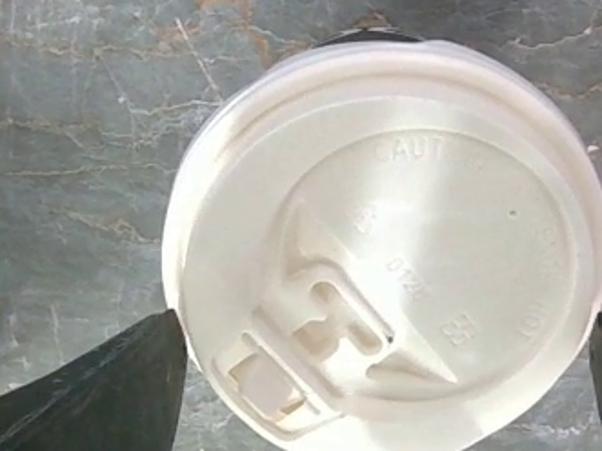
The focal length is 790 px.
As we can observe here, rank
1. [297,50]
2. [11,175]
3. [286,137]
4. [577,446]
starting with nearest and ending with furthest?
[286,137]
[297,50]
[11,175]
[577,446]

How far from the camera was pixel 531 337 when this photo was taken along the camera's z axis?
5.60 inches

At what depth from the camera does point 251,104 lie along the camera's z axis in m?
0.14

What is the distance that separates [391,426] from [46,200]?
16.6 centimetres

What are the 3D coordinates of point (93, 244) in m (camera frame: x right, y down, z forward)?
(-0.070, 0.007, 0.279)

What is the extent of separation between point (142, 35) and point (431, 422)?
156 mm

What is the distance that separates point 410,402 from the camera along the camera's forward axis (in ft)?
0.49

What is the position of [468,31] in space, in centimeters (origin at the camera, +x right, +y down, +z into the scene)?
(5.3, -6.1, 24.3)

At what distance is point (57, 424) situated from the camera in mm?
97

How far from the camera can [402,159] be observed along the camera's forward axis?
0.13m

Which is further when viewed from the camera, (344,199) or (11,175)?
(11,175)

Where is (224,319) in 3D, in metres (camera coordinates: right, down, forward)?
(-0.013, 0.017, 0.145)

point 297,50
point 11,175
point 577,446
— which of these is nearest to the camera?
point 297,50

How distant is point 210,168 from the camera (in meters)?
0.14

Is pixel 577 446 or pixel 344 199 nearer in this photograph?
pixel 344 199

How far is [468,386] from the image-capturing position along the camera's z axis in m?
0.15

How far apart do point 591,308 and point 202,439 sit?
0.20 m

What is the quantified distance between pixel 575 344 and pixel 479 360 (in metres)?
0.02

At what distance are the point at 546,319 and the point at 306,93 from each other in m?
0.06

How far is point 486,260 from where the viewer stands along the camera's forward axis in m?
0.14

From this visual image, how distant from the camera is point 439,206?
5.31 inches

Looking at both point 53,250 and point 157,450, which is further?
point 53,250

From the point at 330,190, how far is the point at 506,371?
0.05 m
